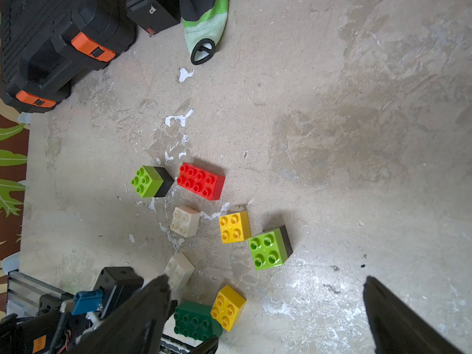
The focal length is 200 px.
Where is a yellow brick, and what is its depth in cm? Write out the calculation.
Location: (226, 308)
Edge pixels: (215, 300), (239, 315)
Size in the image = sqrt((239 - 215)^2 + (315 - 300)^2) = 28 px
True size: about 3.4 cm
Depth = focal length * true size / size in the image = 200 * 3.4 / 28 = 24.3 cm
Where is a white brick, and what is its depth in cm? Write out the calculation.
Location: (185, 215)
Edge pixels: (172, 219), (198, 224)
Size in the image = sqrt((198 - 172)^2 + (224 - 219)^2) = 26 px
True size: about 3.7 cm
Depth = focal length * true size / size in the image = 200 * 3.7 / 26 = 28.5 cm
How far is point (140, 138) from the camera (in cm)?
35.6
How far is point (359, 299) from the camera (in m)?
0.204
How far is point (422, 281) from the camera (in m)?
0.184
